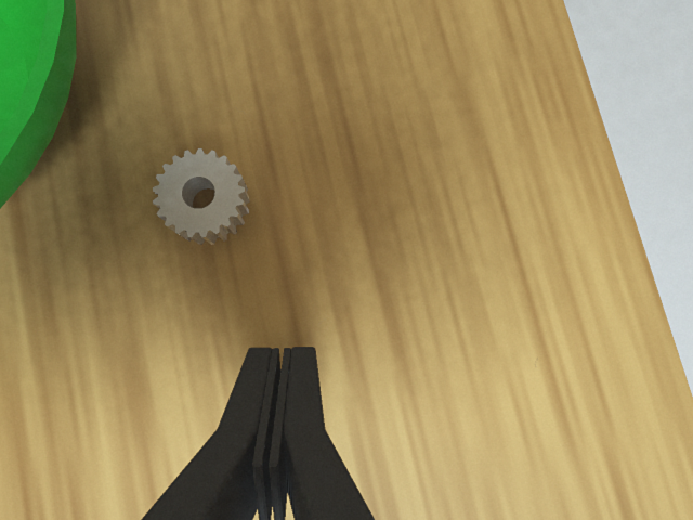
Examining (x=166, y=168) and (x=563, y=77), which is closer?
(x=166, y=168)

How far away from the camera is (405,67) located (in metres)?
0.119

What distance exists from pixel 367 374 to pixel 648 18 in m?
0.123

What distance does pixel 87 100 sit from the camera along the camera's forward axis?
4.38 inches

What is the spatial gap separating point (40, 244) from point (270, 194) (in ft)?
0.191

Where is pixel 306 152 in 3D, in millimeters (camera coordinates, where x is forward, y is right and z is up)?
(114, -10, 28)

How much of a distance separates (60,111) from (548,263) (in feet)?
0.382

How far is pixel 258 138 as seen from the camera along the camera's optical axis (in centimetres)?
11.4

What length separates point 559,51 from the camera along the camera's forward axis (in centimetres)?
12.4

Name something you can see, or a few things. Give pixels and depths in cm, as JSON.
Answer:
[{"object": "gear", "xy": [193, 182], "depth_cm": 10.4}]

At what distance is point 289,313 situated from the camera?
0.355 feet

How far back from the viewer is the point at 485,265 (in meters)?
0.114

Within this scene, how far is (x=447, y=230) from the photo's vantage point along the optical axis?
11.4 centimetres

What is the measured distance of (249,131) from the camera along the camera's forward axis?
114mm

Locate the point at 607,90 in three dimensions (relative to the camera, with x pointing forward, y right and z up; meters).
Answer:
(0.124, 0.070, 0.045)

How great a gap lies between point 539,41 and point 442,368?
91mm

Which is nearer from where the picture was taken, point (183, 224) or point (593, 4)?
point (183, 224)
